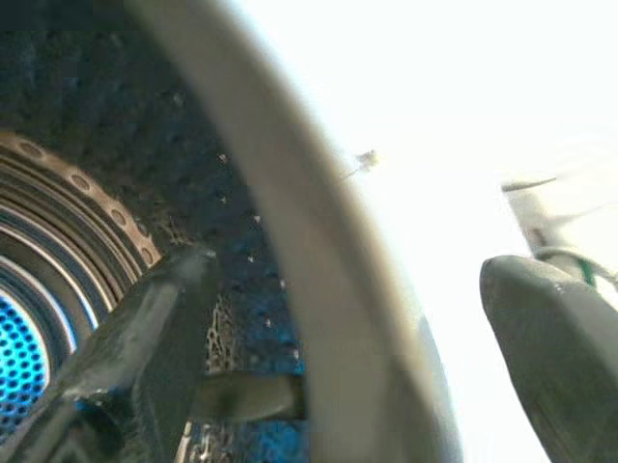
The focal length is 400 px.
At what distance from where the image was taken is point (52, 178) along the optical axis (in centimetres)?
51.6

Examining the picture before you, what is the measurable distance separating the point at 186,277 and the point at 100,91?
35.2cm

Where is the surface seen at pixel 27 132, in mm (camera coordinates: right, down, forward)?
(-342, -118, 469)

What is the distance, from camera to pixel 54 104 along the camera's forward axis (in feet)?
1.342

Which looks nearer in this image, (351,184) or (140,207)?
(351,184)

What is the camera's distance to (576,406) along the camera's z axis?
0.066 metres

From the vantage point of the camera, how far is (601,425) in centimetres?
6.3

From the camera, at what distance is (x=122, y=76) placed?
1.064 ft

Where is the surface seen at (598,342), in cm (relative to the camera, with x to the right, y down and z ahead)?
(4.6, 1.8, 6.3)

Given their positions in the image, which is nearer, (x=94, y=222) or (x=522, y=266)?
(x=522, y=266)

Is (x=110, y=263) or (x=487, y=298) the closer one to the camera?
(x=487, y=298)

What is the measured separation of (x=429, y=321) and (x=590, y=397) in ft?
0.304

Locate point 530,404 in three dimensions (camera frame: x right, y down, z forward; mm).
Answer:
(44, 35, 78)

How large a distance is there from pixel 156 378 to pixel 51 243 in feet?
1.964

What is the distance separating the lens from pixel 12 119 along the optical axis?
44.3 centimetres

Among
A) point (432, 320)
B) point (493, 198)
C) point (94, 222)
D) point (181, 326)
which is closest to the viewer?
point (181, 326)

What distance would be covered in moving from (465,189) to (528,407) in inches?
5.71

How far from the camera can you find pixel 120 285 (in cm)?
57.5

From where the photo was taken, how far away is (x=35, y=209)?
53.3cm

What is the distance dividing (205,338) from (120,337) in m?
0.024

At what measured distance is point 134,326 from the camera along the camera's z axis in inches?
2.50

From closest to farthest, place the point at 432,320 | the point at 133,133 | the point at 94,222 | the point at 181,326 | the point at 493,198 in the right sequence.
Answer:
the point at 181,326
the point at 432,320
the point at 493,198
the point at 133,133
the point at 94,222

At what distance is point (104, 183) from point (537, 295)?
548 millimetres
